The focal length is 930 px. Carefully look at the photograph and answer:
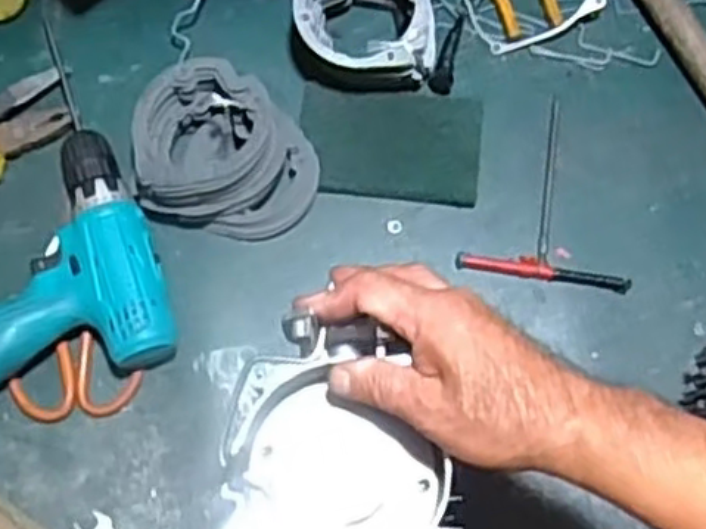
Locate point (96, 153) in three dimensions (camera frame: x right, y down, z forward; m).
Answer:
(-0.195, -0.084, 0.699)

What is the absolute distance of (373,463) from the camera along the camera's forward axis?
20.26 inches

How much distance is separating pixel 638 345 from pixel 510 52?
0.839 ft

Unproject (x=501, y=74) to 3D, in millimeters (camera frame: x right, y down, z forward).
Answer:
(122, -156, 752)

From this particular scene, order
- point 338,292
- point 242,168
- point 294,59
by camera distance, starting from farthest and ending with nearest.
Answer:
point 294,59 > point 242,168 > point 338,292

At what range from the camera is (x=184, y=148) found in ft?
2.34

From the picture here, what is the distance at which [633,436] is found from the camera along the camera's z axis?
407 millimetres

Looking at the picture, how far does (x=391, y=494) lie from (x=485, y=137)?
33.2 cm

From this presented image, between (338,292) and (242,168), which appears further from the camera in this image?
(242,168)

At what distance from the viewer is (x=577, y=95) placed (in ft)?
2.46

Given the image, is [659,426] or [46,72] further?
[46,72]

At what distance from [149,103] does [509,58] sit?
29.4 centimetres

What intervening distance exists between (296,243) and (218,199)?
0.07 m

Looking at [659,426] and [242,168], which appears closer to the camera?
[659,426]

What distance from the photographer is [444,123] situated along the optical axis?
2.399ft

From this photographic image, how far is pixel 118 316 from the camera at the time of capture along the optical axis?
653 mm

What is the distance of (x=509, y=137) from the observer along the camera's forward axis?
738 mm

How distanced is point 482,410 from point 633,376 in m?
0.30

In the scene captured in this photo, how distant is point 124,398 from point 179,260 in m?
0.11

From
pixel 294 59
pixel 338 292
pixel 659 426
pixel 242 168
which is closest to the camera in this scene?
pixel 659 426

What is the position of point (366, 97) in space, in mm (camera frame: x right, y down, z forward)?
(11, -133, 731)

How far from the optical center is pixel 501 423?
0.43m

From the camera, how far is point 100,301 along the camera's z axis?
658 millimetres
